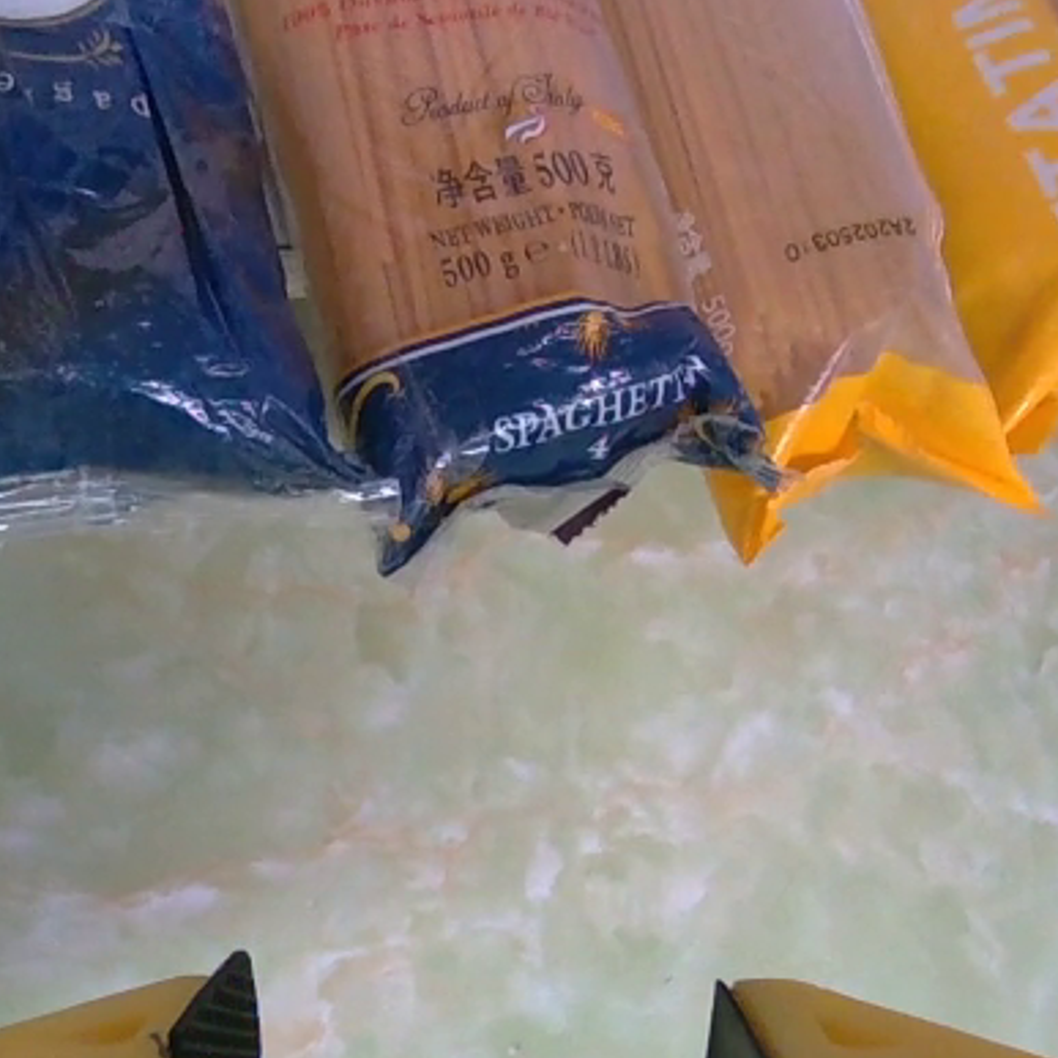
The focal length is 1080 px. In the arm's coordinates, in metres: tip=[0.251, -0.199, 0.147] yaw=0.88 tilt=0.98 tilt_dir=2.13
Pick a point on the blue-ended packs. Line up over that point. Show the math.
Blue-ended packs: pixel (526, 277)
Where the gripper would land: (198, 1021)
Offset right in the picture: about 0.021 m
Offset up in the picture: about 0.108 m
Picture right, in the arm's axes = (cos(yaw), sin(yaw)) = (cos(0.88), sin(0.88)) = (0.637, 0.771)
Picture up, in the arm's axes = (-sin(yaw), cos(yaw)) = (-0.771, 0.637)
Move = offset right * picture right + offset up * picture up = 0.021 * (0.637, 0.771) + 0.108 * (-0.771, 0.637) = (-0.070, 0.085) m
New position = tip + move = (0.251, -0.199) + (-0.070, 0.085) = (0.181, -0.114) m
Distance to move = sqrt((-0.070)^2 + 0.085^2) = 0.110 m
Lined up before moving (within 0.02 m)? 0.110 >= 0.02, so no
